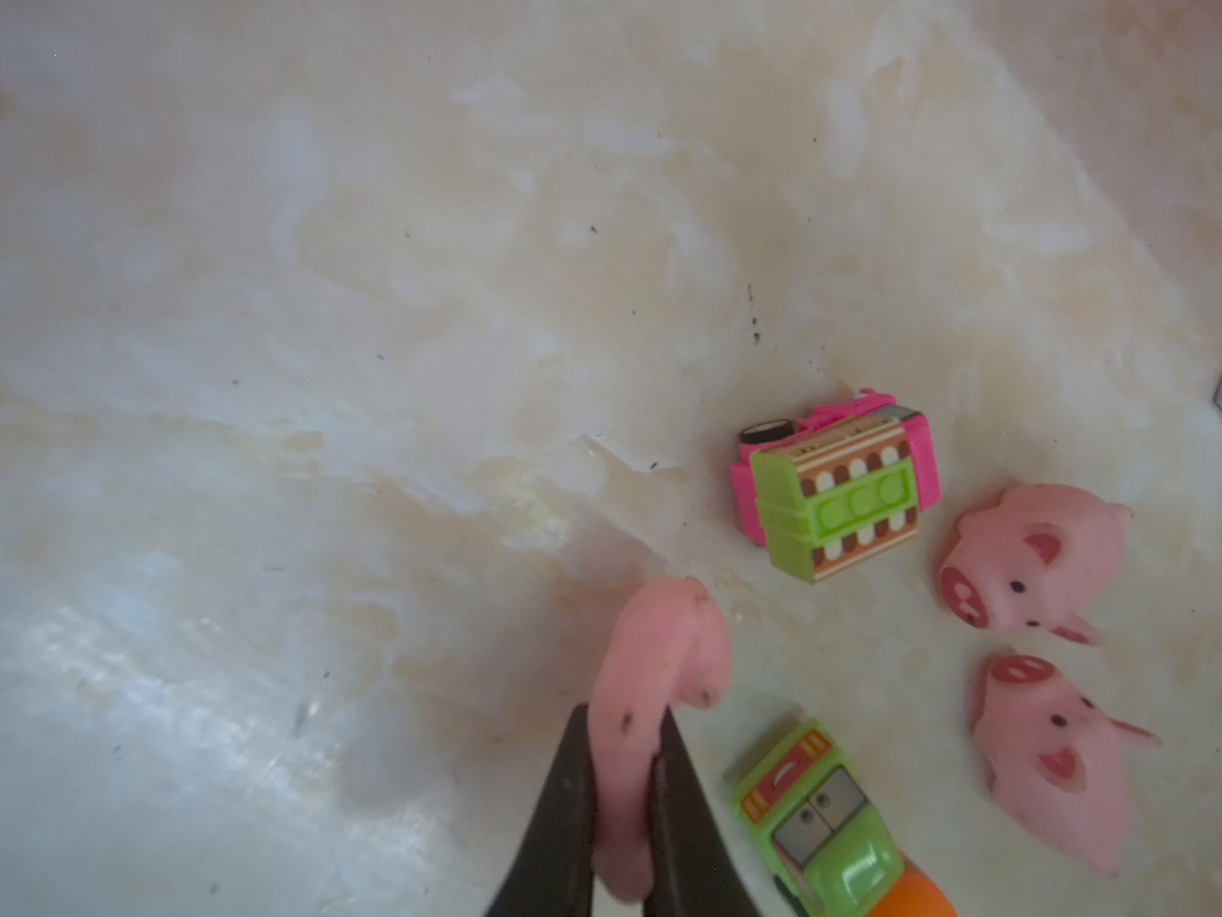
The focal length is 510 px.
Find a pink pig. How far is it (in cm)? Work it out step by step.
Location: (1036, 555)
Edges: (1017, 627), (1048, 484)
Apparent size = √((1048 - 1017)² + (627 - 484)²) = 146 px
Actual size ≈ 3.8 cm
Depth = focal length · actual size / apparent size = 510 · 3.8 / 146 = 13.3 cm
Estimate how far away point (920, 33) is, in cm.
15.0
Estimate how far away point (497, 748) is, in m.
0.11
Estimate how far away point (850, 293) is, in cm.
14.2
